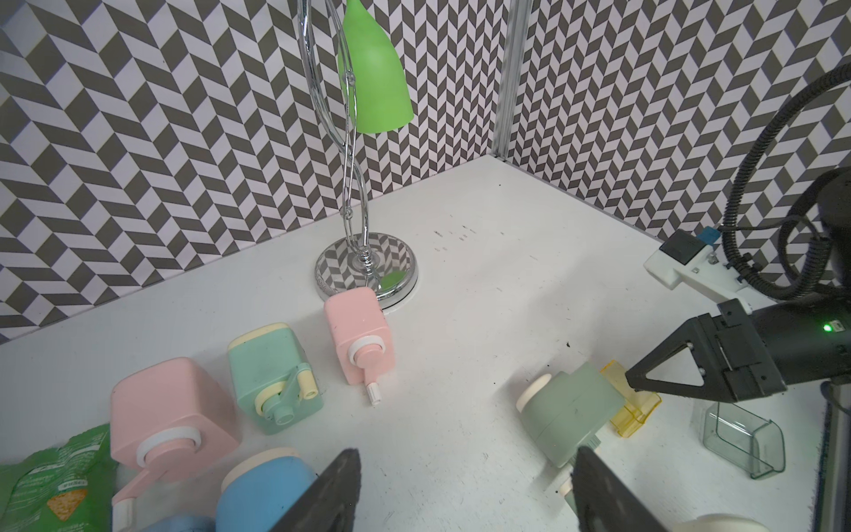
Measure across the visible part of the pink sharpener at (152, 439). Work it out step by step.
Real size ≈ 9.3 cm
Edge pixels: (113, 389), (183, 479)
Apparent size = sqrt((183 - 113)^2 + (479 - 389)^2) = 114 px
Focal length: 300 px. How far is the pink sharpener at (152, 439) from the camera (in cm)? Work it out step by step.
Distance = focal length * real size / apparent size = 300 * 9.3 / 114 = 24.5 cm
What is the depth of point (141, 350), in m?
0.352
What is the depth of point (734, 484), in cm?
28.7
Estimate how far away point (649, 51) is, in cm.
50.8
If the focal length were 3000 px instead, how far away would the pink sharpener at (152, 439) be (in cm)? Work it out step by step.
Distance = focal length * real size / apparent size = 3000 * 9.3 / 114 = 244.7 cm
